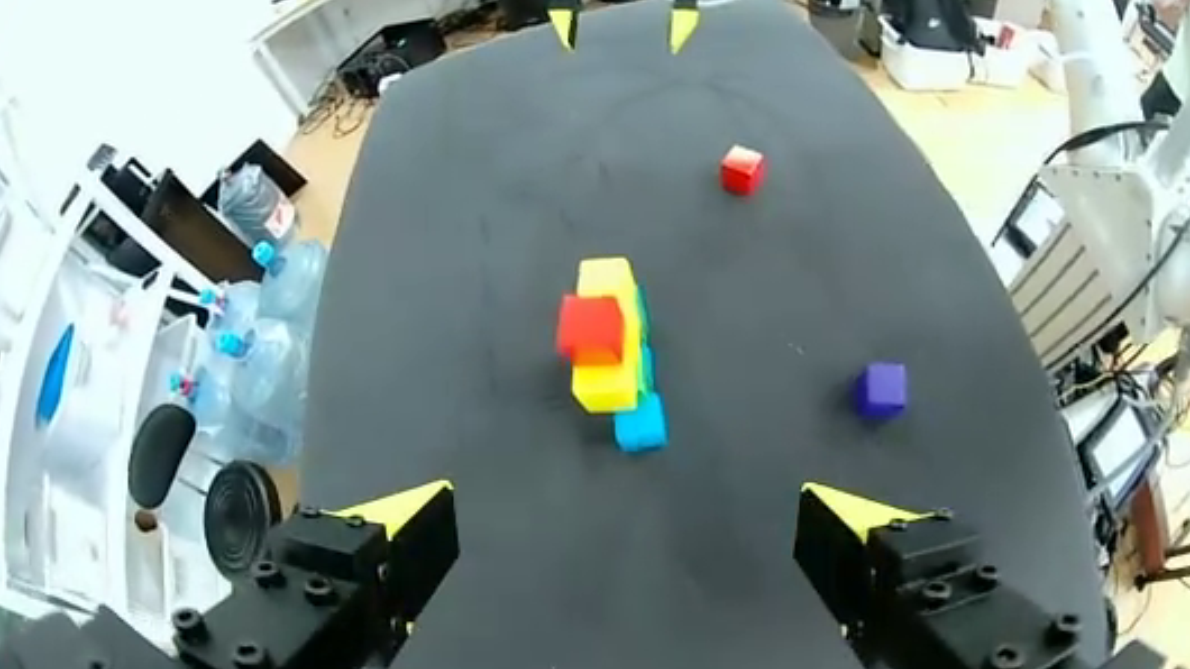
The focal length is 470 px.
Which direction word would guide someone correctly about where the red cube near column 589, row 319 is relative to the purple cube near column 883, row 380, right or left?
Left

Of the red cube near column 589, row 319 or the purple cube near column 883, row 380, which would a left-moving sweep hit last?
The red cube

